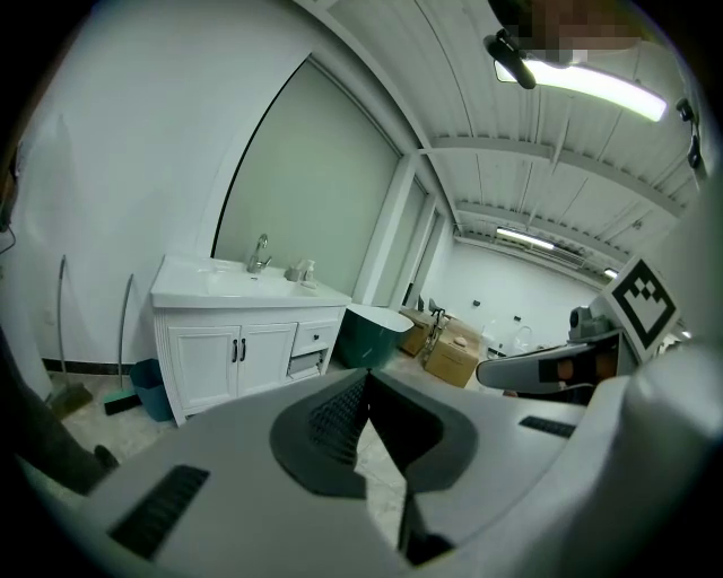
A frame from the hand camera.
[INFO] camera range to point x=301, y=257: 4.7 feet
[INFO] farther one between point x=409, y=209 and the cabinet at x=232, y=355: Point x=409, y=209
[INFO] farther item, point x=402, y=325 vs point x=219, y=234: Point x=402, y=325
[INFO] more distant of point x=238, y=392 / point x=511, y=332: Point x=511, y=332
